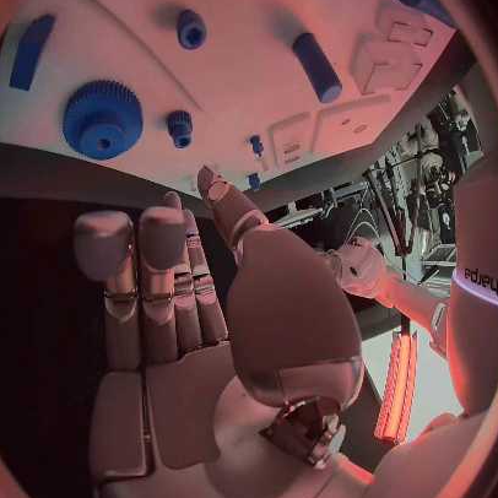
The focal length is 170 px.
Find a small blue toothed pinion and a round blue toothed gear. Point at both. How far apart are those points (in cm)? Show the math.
Small blue toothed pinion: pixel (180, 128), depth ≈ 11.9 cm
Round blue toothed gear: pixel (102, 118), depth ≈ 7.5 cm
Offset across the image ≈ 4.4 cm
Depth offset = 11.9 - 7.5 = 4.4 cm
Distance = √(offset across the image² + depth offset²) = √(4.4² + 4.4²) = 6.2 cm
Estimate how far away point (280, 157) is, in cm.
23.4
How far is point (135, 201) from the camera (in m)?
0.244
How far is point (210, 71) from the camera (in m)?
0.088
